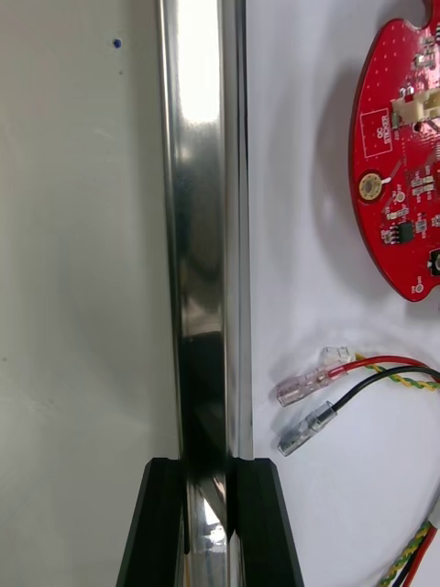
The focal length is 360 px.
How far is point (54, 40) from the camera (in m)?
0.080
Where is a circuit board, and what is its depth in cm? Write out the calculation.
Pixel: (394, 141)
Edges: (394, 20), (394, 287)
Size in pixels = 287 − 20 = 267 px
Real size ≈ 5.9 cm
Distance from the camera = focal length × real size / size in pixels = 360 × 5.9 / 267 = 8.0 cm
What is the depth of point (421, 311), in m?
0.111
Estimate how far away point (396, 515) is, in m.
0.137
